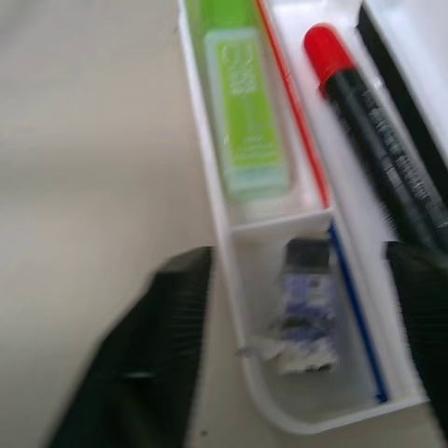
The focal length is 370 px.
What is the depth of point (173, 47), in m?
0.187
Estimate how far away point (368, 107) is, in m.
0.158
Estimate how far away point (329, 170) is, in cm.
15.4
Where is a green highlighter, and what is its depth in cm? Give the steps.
Location: (248, 137)
Endpoints: (212, 103), (269, 92)
Size in the image = √((269 − 212)² + (103 − 92)²) = 58 px
Physical size ≈ 2.6 cm
Depth = focal length × physical size ÷ size in the image = 370 × 2.6 ÷ 58 = 16.6 cm
